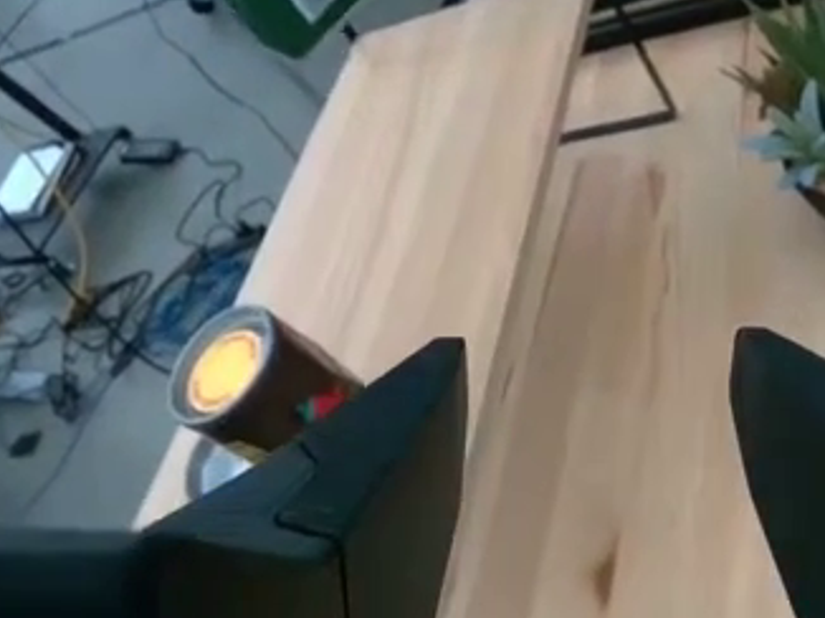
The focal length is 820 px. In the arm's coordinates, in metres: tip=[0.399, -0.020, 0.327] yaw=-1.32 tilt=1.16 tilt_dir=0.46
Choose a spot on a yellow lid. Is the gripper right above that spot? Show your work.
Yellow lid: pixel (226, 368)
Spot straight below the gripper: below the image
Offset right in the image: about -0.174 m
Offset up in the image: about 0.104 m
Image right, in the arm's axes = (cos(yaw), sin(yaw)) = (cos(-1.32), sin(-1.32)) = (0.248, -0.969)
Image up, in the arm's axes = (-sin(yaw), cos(yaw)) = (0.969, 0.248)
Move = offset right * image right + offset up * image up = -0.174 * (0.248, -0.969) + 0.104 * (0.969, 0.248) = (0.058, 0.194) m
Target = tip + move = (0.399, -0.020) + (0.058, 0.194) = (0.457, 0.174) m
Distance to move = sqrt(0.058^2 + 0.194^2) = 0.202 m
Lined up (within 0.02 m)? 0.202 >= 0.02, so no
